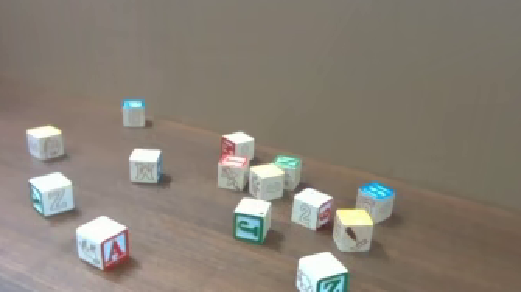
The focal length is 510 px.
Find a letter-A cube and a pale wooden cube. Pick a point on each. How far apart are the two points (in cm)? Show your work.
Letter-A cube: pixel (100, 235), depth ≈ 41.5 cm
Pale wooden cube: pixel (52, 194), depth ≈ 48.1 cm
Offset in the image plane ≈ 7.9 cm
Depth offset = 48.1 − 41.5 = 6.6 cm
Distance = √(offset in the image plane² + depth offset²) = √(7.9² + 6.6²) = 10.3 cm
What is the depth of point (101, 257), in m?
0.413
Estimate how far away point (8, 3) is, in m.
0.839
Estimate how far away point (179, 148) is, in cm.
67.3
